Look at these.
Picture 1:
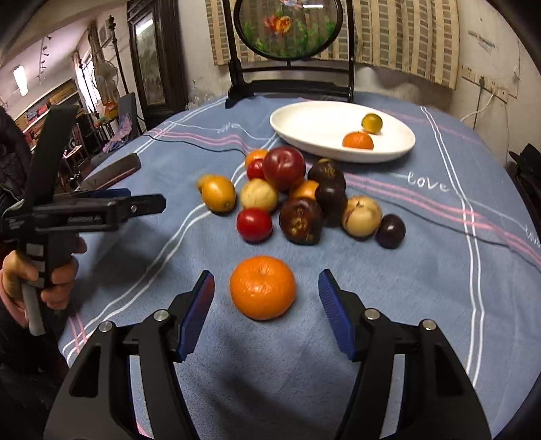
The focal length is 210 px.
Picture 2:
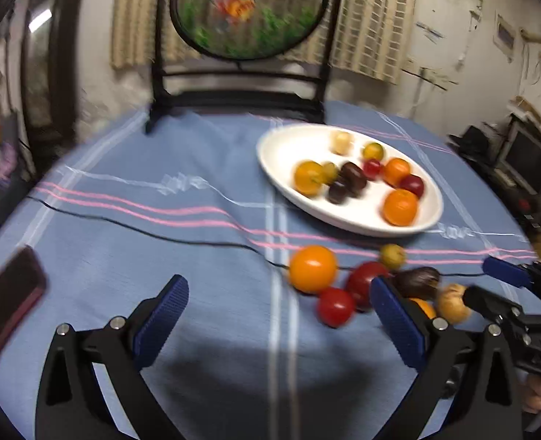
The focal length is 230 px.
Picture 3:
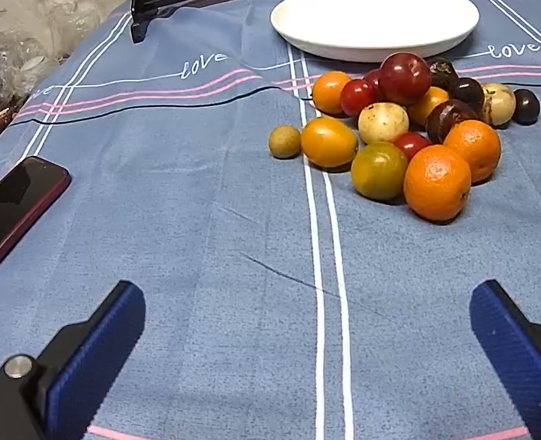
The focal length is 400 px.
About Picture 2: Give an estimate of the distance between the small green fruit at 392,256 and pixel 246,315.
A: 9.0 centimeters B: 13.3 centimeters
B
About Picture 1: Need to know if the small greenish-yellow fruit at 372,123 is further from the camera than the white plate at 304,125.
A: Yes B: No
B
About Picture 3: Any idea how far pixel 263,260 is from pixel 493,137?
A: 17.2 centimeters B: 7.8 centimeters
A
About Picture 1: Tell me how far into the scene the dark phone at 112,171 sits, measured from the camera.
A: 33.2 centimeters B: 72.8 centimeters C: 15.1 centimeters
A
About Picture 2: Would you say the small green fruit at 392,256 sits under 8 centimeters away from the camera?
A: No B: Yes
A
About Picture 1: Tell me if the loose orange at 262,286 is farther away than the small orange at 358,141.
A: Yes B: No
B
